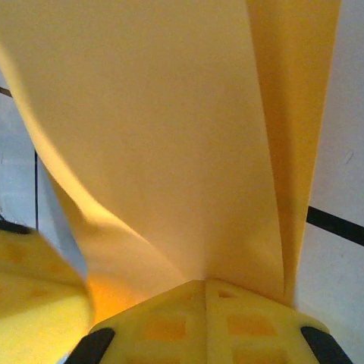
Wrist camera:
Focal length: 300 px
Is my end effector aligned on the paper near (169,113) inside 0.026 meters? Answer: No.
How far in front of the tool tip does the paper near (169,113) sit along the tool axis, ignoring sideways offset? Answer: 0.021 meters.
